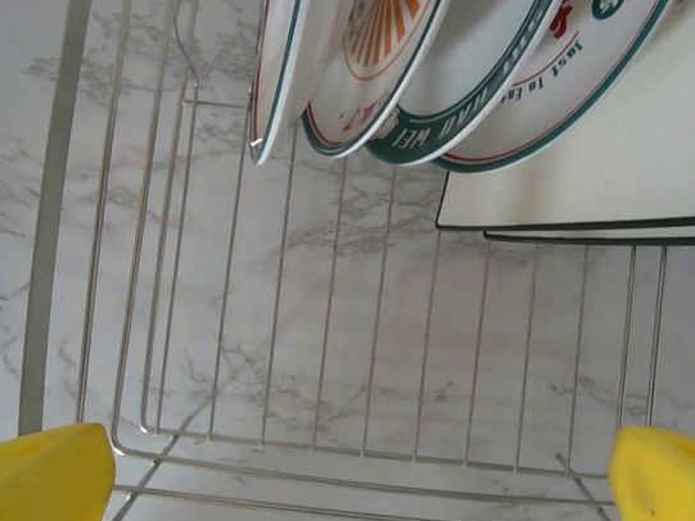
Of the spot at (686, 136) and the spot at (120, 380), the one sitting further away is the spot at (120, 380).
Along the camera's viewing axis, the spot at (456, 113) is 9 inches out.
The distance from the camera to the spot at (645, 68) is 8 inches.
From the viewpoint of this photo, the spot at (669, 519) is 3 inches away.
The distance from the camera to the spot at (316, 372) is 13 inches.
The distance from the camera to the spot at (422, 311) comes out to 13 inches.
